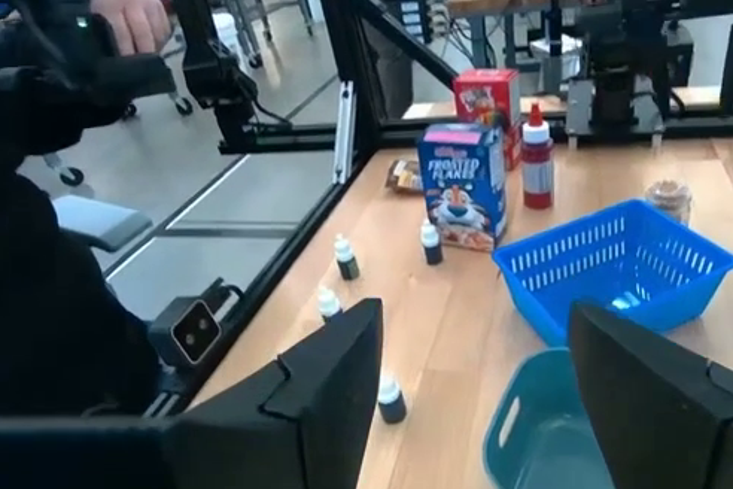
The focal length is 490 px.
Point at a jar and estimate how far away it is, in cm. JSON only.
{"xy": [668, 194], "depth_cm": 43.8}
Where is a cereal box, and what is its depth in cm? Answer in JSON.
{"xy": [459, 146], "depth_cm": 44.6}
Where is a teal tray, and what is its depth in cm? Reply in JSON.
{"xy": [546, 465], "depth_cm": 30.5}
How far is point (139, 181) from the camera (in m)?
2.99
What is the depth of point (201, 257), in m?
2.15
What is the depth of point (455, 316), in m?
0.43
